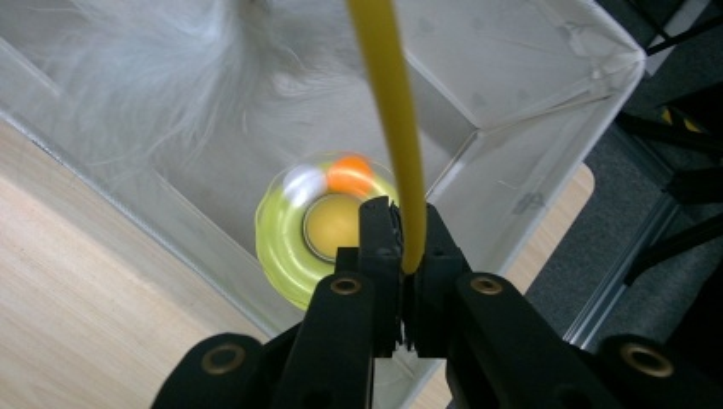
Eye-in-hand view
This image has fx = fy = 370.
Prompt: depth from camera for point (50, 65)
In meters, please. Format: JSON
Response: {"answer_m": 0.348}

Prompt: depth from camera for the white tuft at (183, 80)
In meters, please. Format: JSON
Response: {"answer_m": 0.367}

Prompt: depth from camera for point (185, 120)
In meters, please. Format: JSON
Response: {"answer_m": 0.365}

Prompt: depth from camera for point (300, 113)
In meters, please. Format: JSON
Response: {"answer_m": 0.387}

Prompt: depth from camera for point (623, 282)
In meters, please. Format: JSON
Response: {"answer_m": 1.160}

